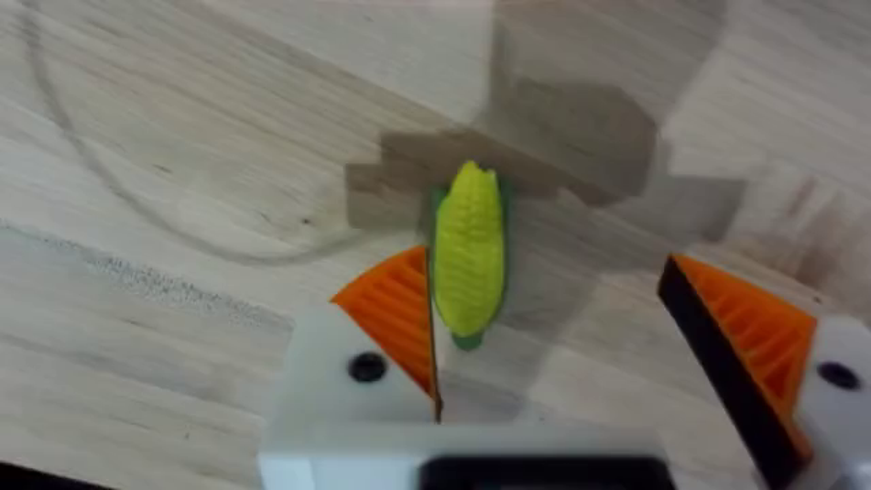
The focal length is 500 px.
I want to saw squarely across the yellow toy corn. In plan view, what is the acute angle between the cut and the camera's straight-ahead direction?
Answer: roughly 87°
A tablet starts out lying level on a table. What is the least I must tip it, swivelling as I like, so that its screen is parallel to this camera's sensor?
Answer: roughly 32°
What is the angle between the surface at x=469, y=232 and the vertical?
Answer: roughly 73°
